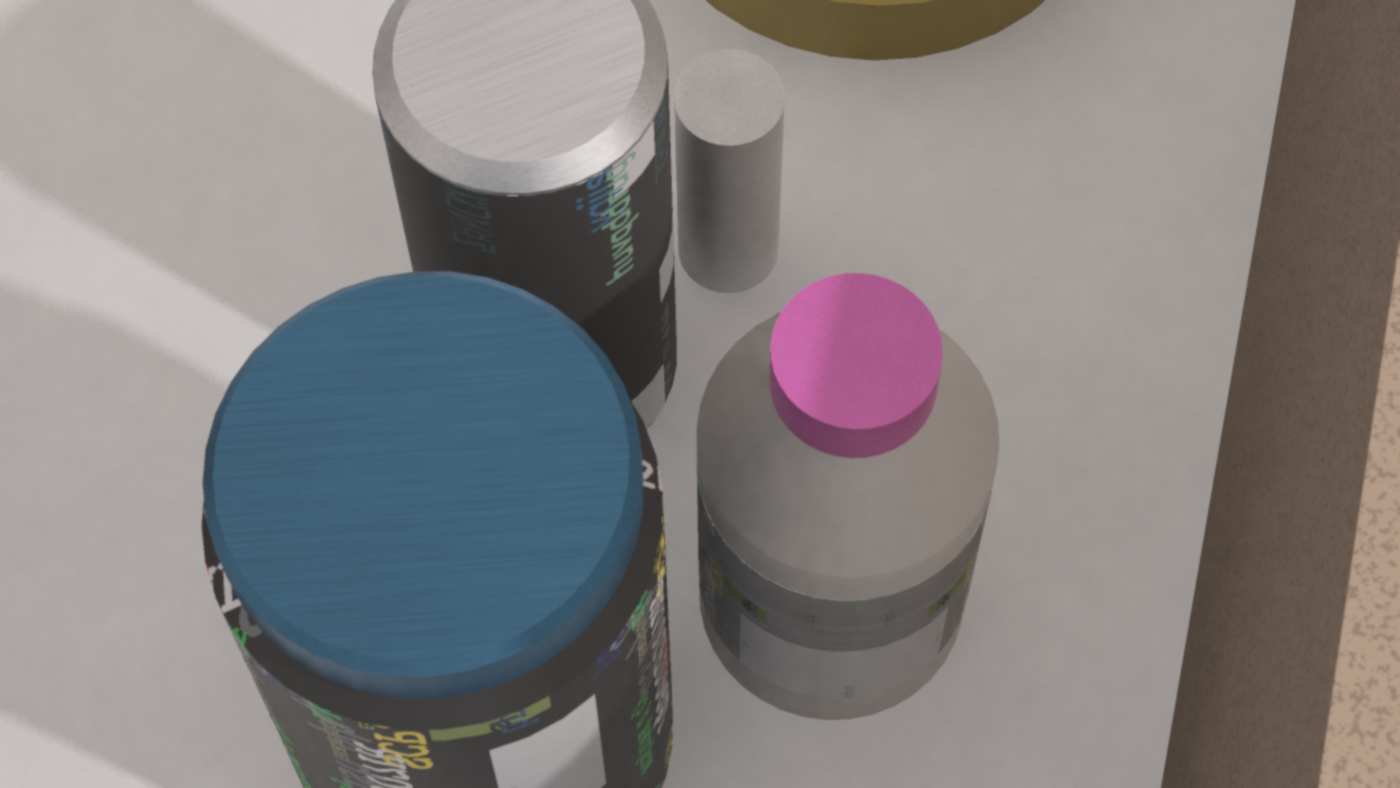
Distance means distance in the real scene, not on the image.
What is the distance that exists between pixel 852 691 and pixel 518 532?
142 millimetres

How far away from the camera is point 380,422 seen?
1.538ft

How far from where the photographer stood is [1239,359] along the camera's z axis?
62.0cm

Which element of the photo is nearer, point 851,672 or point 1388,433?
point 1388,433

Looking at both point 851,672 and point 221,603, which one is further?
point 851,672

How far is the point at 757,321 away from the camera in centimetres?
63.9

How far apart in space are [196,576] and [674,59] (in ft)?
0.53

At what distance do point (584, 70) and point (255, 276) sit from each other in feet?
0.52

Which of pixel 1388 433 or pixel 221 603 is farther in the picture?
pixel 221 603

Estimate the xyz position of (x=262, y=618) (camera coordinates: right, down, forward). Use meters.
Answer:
(-0.069, 0.036, 0.457)

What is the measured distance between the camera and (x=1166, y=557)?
0.62 m

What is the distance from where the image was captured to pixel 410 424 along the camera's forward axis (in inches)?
18.44

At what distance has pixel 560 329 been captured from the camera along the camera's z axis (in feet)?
1.56

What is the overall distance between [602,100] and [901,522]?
93mm

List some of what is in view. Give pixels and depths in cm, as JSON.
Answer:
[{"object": "jar", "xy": [443, 543], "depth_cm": 46.0}, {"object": "bottle", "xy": [841, 498], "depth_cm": 51.4}]

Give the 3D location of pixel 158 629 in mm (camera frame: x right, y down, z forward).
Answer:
(-115, 50, 610)

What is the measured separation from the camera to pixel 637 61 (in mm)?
512

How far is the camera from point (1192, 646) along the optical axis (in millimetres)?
590
